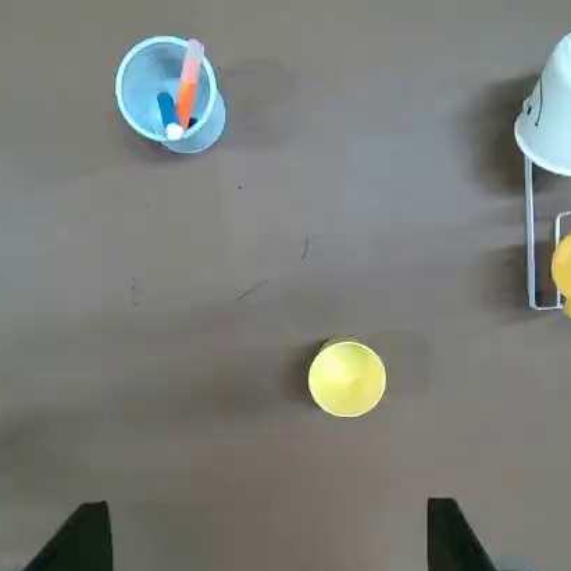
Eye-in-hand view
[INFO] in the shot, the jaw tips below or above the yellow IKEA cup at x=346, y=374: below
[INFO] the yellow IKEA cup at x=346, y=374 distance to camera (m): 0.540
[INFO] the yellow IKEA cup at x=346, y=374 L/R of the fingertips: right
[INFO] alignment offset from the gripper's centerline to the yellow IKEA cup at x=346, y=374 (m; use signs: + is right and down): (0.050, 0.050)
